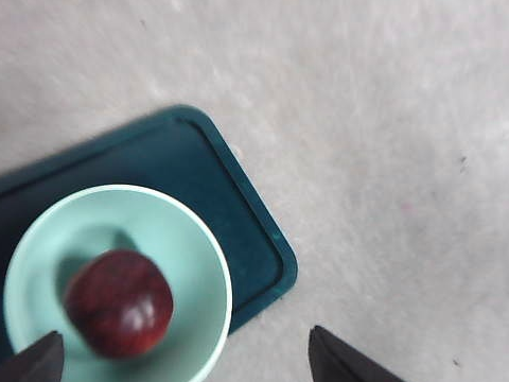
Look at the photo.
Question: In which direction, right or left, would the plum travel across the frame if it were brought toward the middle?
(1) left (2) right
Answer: (2)

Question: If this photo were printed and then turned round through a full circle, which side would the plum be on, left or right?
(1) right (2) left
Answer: (2)

